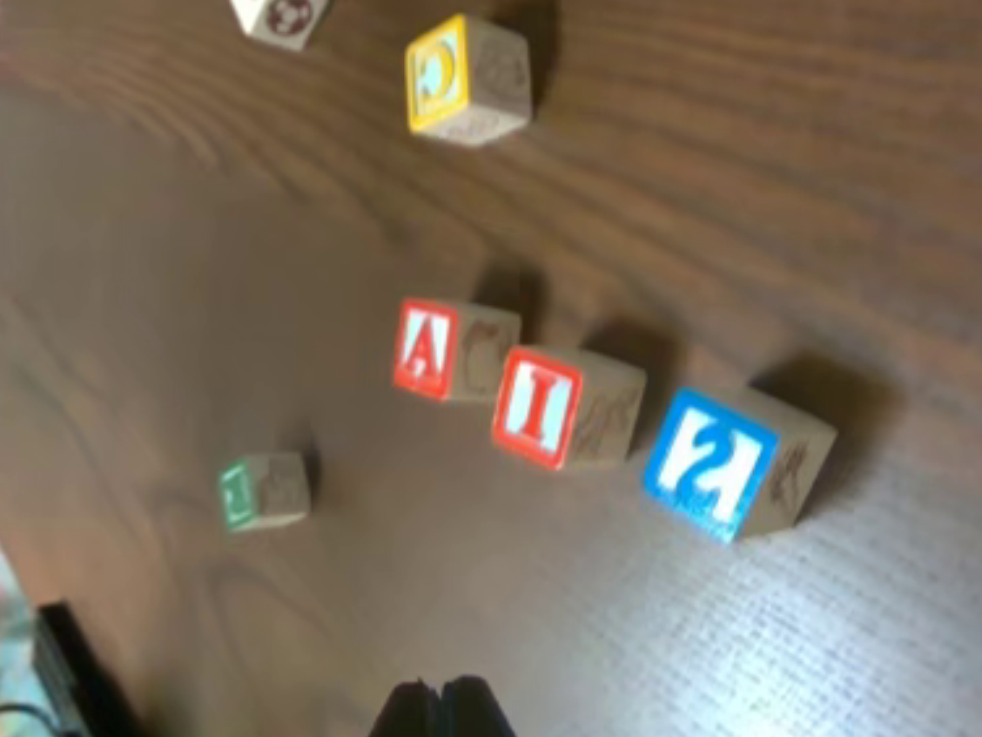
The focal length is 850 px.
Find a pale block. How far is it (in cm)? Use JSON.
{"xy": [455, 335], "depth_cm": 27.6}
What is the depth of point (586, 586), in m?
0.275
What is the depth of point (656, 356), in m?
0.251
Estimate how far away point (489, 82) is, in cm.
27.1
